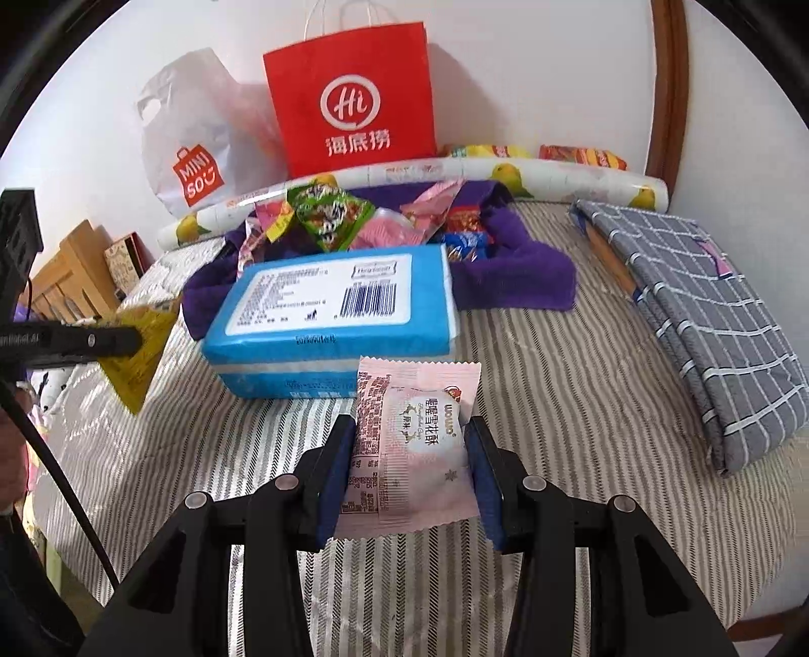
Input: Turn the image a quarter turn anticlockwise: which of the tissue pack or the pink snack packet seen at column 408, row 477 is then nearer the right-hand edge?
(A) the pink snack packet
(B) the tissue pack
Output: A
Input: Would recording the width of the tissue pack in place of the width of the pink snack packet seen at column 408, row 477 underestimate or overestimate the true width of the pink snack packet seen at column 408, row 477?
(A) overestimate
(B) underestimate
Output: A
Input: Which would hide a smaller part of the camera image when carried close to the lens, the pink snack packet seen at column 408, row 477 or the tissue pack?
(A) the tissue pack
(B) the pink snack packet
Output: B
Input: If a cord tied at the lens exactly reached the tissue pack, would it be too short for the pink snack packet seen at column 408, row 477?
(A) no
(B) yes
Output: A
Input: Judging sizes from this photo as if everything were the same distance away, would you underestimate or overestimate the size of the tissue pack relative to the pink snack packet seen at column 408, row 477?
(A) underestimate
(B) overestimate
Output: A
